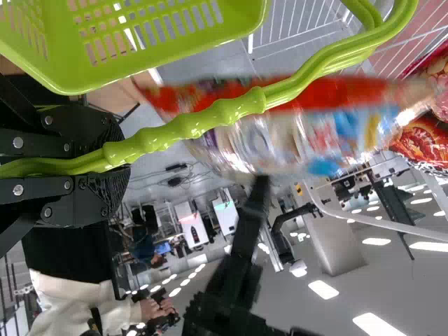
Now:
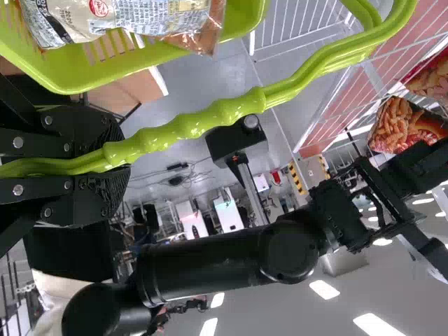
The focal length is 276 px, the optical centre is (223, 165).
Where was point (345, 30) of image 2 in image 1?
[343, 28]
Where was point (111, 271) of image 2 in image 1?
[110, 272]
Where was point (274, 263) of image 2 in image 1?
moved
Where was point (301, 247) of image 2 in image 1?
moved
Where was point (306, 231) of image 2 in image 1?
moved
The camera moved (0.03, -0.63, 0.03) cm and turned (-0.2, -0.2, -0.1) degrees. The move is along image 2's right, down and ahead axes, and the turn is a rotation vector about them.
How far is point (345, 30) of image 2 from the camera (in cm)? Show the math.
Match in image 1: (343, 28)
Lens distortion: small
With the camera's turn undone = (343, 28) rotated by (0.2, 0.2, 0.1) degrees = (345, 27)
Parallax in y = 27 − 30 = -3 px, too small to triangulate
Depth by eye ≈ 68.7 cm
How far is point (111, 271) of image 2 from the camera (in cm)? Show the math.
Match in image 1: (110, 272)
Lens distortion: small
With the camera's turn undone = (110, 272) rotated by (0.2, 0.2, 0.1) degrees = (111, 271)
Parallax in x = 111 − 111 = 0 px, too small to triangulate
Depth by eye ≈ 117.2 cm
